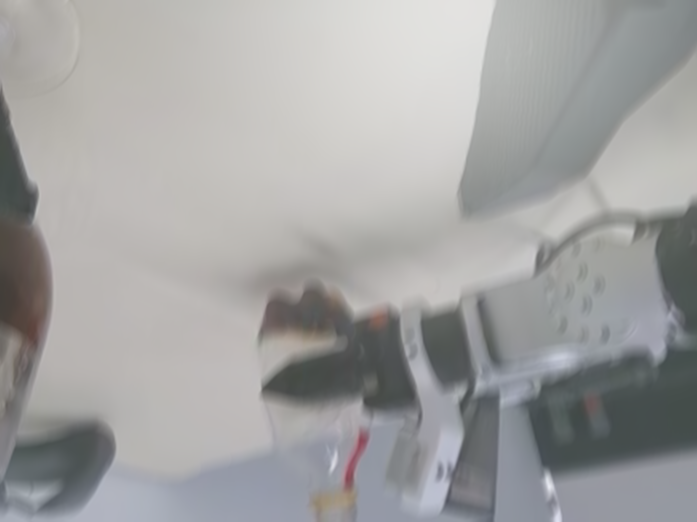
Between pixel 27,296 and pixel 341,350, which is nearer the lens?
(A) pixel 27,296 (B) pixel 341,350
A
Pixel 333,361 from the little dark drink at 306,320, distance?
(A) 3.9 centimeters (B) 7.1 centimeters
A
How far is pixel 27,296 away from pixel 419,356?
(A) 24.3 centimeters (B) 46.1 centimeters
A
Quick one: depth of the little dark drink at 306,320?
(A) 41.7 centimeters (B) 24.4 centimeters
A
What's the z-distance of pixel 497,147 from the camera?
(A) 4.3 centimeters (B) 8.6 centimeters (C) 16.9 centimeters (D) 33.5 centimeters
B
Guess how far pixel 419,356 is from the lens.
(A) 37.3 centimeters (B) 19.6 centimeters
A
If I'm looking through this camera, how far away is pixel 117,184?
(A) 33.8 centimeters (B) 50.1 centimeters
A
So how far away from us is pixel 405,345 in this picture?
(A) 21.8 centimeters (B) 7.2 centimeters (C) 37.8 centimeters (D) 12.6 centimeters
C
